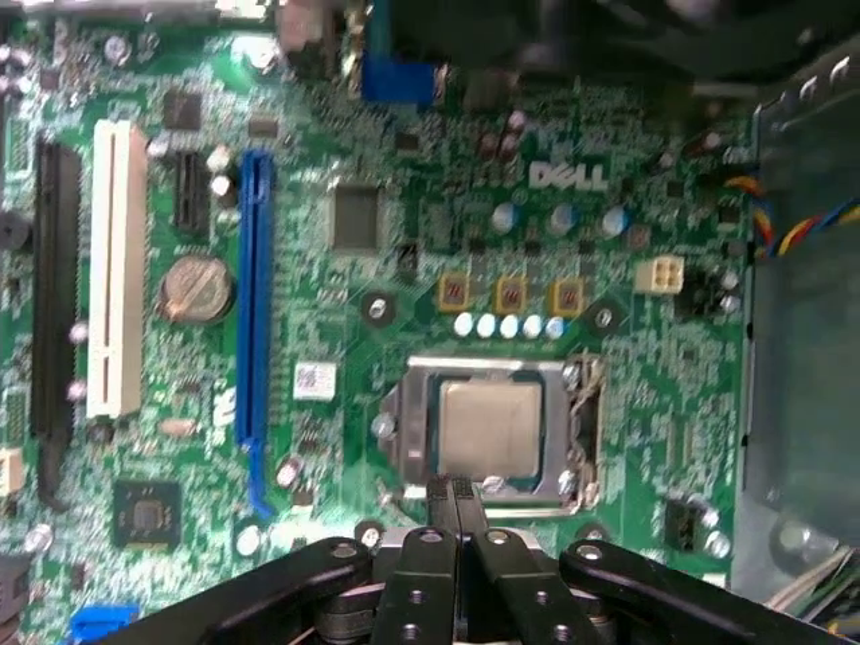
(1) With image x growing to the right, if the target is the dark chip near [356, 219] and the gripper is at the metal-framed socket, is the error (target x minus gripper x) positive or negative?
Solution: negative
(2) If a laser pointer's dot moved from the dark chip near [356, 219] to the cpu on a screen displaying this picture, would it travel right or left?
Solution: right
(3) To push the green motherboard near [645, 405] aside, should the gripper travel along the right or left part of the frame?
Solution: right
